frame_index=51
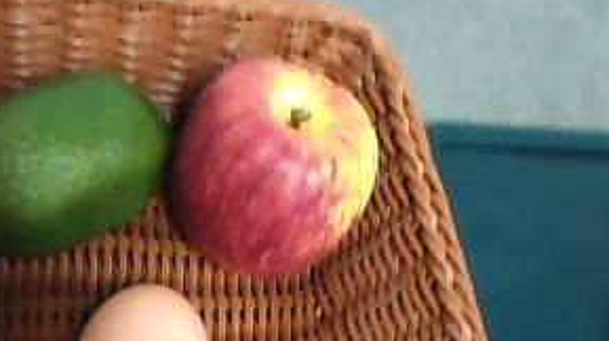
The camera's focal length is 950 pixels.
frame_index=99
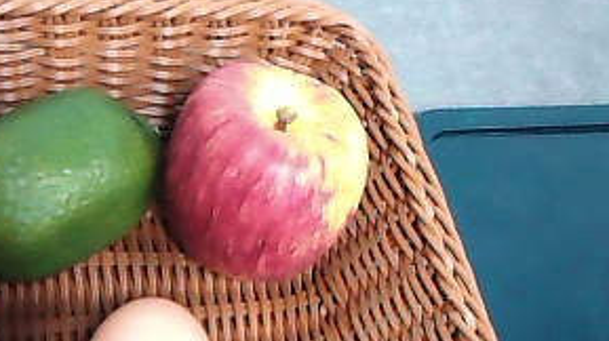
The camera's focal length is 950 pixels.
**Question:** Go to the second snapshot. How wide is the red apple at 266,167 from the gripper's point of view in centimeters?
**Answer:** 6.9

